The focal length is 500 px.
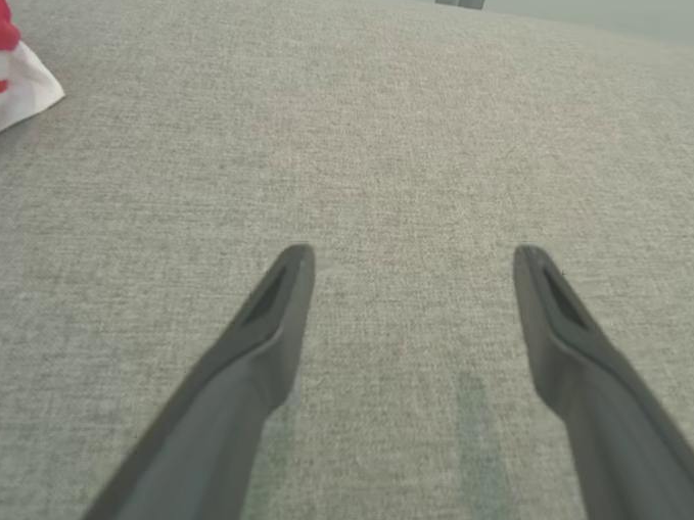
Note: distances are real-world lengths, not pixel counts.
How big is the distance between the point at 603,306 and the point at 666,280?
0.030 m

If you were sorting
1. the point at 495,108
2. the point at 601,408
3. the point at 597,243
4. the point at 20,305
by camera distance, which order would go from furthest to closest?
the point at 495,108 → the point at 597,243 → the point at 20,305 → the point at 601,408

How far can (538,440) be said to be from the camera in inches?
4.65

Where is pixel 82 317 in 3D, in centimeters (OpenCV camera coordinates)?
(-6.3, 1.4, 12.7)

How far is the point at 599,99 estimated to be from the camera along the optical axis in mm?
224

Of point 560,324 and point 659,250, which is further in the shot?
point 659,250

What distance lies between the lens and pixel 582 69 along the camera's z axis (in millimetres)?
241

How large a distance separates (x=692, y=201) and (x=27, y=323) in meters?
0.221

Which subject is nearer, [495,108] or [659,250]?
[659,250]

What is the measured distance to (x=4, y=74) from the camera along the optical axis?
0.151 meters

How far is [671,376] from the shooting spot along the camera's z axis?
13.1 centimetres

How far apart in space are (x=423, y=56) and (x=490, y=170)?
0.274ft

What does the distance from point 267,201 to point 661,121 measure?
191 millimetres

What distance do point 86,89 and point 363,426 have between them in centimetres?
15.6

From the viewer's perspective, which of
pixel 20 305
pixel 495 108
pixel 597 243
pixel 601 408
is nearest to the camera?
pixel 601 408

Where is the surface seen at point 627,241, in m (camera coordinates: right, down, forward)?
(0.097, -0.006, 0.163)

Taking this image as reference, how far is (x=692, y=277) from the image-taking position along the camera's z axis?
155mm

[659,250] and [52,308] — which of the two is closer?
[52,308]

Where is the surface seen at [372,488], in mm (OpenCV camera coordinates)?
(6, 49, 109)

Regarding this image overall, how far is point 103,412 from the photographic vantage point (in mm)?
114

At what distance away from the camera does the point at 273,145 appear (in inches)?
6.93

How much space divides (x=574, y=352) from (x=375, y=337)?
2.36 inches

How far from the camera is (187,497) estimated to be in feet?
0.215
